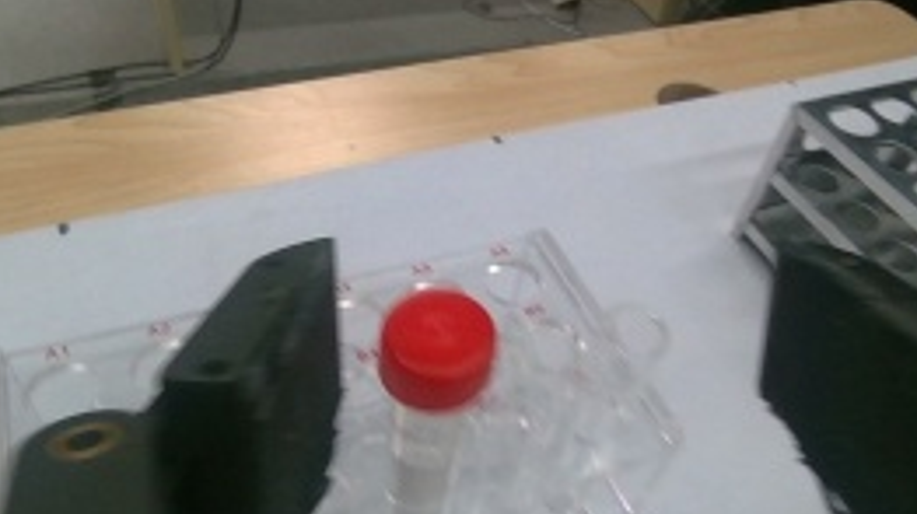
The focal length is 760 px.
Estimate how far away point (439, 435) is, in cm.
14.7
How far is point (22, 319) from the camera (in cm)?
27.6
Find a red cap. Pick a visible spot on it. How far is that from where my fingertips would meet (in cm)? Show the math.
Where the fingertips would meet: pixel (543, 297), depth ≈ 11.2 cm
Red cap: pixel (435, 344), depth ≈ 13.2 cm
Forward = object depth - fingertip depth = 13.2 - 11.2 = 2.0 cm
Right of the fingertips ≈ -1.7 cm
Down from the fingertips ≈ 0.9 cm
Distance = √(forward² + right² + down²) = √(2.0² + (-1.7)² + 0.9²) = 2.8 cm
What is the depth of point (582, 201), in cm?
35.9
